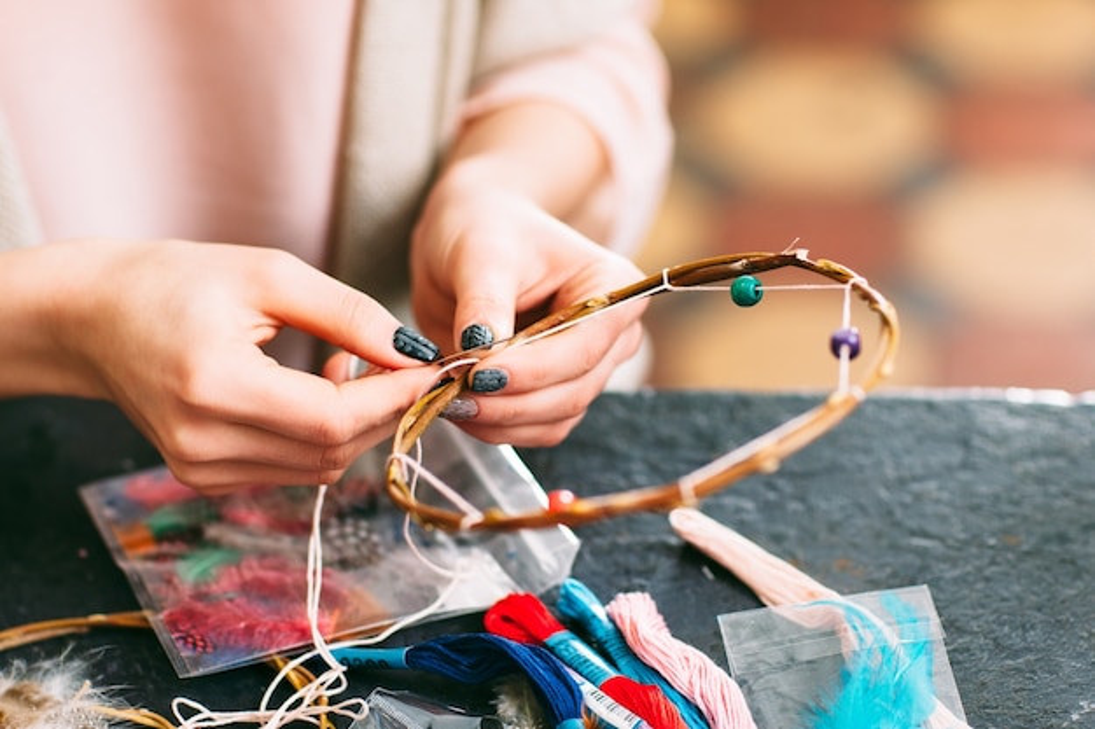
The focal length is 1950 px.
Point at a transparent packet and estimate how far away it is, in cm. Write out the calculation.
Position in the image: (368, 555)
Endpoints: (126, 572), (567, 530)
Apparent span = sqrt((567 - 126)^2 + (572 - 530)^2) = 443 px
Real span ≈ 18.3 cm
Distance = focal length * real span / apparent span = 1950 * 18.3 / 443 = 80.6 cm
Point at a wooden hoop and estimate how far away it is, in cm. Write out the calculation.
Position in the image: (684, 485)
Endpoints: (387, 488), (894, 324)
Apparent span = sqrt((894 - 387)^2 + (488 - 324)^2) = 533 px
Real span ≈ 17.1 cm
Distance = focal length * real span / apparent span = 1950 * 17.1 / 533 = 62.6 cm
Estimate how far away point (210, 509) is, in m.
0.840
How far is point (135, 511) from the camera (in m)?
0.839
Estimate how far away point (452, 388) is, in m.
0.725
